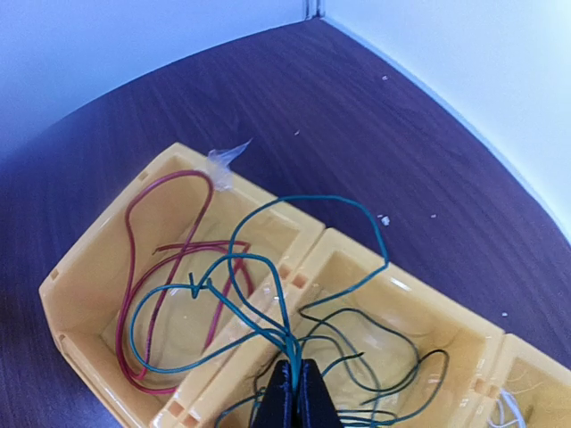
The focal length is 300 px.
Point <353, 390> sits 18.2 centimetres from the camera.
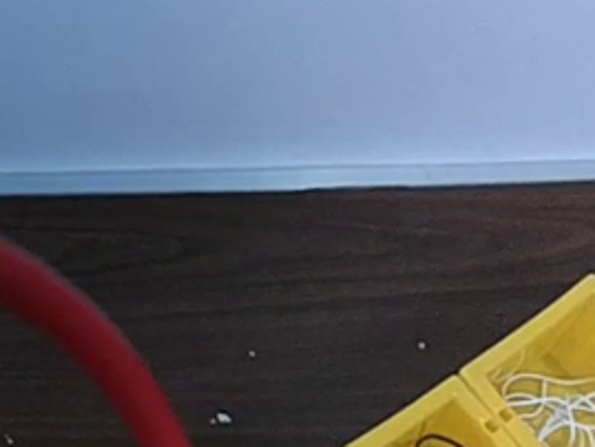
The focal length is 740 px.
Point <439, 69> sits 52.3 centimetres from the camera.
